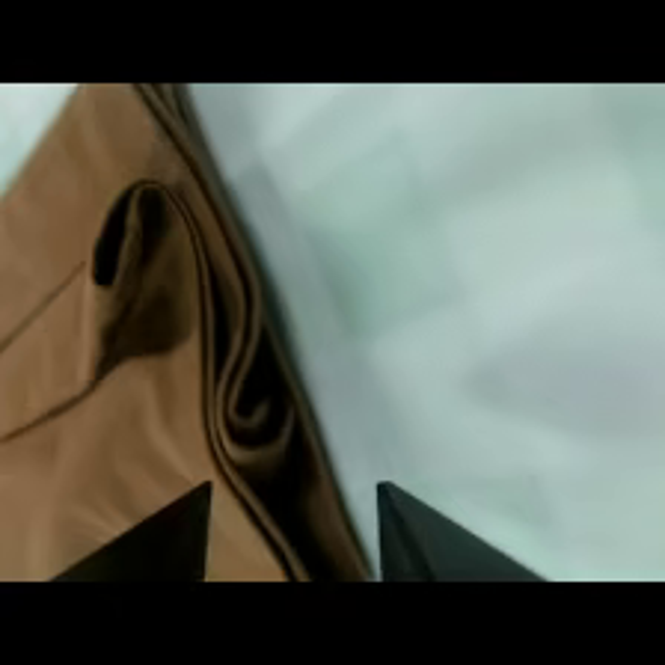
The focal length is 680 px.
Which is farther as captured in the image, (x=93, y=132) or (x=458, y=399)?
(x=93, y=132)

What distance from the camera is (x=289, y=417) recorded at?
209mm

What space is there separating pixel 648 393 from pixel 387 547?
0.252 feet

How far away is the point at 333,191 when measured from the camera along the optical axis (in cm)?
17.7

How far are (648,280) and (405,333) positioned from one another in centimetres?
6.0

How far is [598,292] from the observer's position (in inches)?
5.41

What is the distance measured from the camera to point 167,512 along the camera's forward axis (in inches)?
6.56

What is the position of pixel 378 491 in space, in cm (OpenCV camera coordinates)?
(2.5, 3.4, 19.0)

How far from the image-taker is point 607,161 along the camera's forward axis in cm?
12.9

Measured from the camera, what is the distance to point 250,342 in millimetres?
207

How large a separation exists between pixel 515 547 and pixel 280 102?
13.0 cm

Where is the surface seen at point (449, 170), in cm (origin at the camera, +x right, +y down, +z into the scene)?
(3.6, -4.4, 15.2)

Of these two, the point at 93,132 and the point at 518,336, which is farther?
the point at 93,132

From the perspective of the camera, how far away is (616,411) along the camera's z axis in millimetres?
143

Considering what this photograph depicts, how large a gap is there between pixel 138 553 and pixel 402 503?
7.0 centimetres

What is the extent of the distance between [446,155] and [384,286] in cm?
3.7

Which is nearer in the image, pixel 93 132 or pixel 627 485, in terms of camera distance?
pixel 627 485

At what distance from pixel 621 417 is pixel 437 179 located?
6.5 centimetres

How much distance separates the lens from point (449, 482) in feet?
0.590

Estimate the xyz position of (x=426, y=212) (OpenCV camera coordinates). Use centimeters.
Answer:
(3.2, -3.7, 16.0)

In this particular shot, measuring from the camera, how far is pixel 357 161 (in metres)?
0.169
